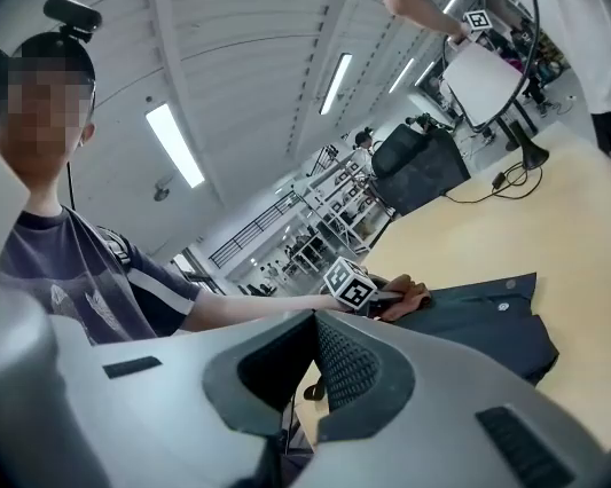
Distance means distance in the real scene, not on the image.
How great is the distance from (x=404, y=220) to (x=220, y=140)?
2511 millimetres

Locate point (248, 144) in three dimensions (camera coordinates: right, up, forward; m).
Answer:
(-0.987, 1.650, 2.588)

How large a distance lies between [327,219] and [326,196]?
494mm

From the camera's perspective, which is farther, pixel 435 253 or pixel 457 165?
pixel 457 165

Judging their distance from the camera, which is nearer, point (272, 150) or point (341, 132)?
point (272, 150)

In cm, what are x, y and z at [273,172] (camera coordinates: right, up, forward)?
(-72.6, 157.8, 362.2)

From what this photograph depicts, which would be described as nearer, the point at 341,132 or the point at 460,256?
the point at 460,256

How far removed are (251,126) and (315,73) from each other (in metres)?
1.287

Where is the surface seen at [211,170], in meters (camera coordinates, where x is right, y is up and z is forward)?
(-1.390, 1.056, 2.248)

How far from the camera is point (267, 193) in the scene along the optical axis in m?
3.976

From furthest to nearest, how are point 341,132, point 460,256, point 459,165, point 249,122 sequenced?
point 341,132, point 249,122, point 459,165, point 460,256

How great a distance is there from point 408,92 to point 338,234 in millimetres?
5036

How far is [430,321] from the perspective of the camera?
0.908 ft

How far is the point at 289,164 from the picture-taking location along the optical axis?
12.102 feet

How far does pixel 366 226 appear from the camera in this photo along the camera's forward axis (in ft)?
11.687

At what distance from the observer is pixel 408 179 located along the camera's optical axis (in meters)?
0.823

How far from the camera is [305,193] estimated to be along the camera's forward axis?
3.620 meters

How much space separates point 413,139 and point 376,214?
10.457ft

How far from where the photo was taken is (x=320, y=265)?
393.2 cm

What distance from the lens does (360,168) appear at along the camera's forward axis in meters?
3.709

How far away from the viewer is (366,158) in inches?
148.88

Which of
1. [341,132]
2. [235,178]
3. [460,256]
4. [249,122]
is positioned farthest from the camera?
[341,132]

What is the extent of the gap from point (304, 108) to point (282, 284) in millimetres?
3630
